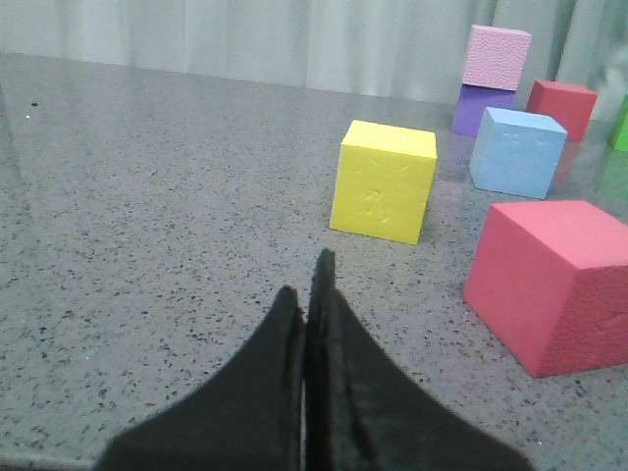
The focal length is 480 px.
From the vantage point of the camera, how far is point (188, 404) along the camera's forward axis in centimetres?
6.7

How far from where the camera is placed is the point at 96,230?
0.294 metres

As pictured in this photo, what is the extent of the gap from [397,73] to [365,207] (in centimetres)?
46.9

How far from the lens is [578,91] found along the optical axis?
0.587 meters

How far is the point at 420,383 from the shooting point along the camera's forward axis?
0.208 meters

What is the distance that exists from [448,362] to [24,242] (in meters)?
0.237

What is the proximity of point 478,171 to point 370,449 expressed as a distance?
0.398m

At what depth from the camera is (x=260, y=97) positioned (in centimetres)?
64.9

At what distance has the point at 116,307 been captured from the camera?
0.232m

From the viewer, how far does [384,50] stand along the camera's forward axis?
713mm

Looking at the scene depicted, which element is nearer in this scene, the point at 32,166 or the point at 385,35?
the point at 32,166

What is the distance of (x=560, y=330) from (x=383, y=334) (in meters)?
0.078

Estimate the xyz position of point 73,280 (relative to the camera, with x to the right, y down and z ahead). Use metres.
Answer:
(-0.123, 0.034, 0.247)

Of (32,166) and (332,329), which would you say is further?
(32,166)

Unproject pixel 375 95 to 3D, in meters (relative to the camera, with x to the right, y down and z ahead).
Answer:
(0.092, -0.180, 0.734)

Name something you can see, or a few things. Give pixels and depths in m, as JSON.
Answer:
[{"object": "yellow cube", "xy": [384, 181], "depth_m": 0.306}]

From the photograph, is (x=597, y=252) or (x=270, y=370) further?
(x=597, y=252)

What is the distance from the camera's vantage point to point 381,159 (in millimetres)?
301
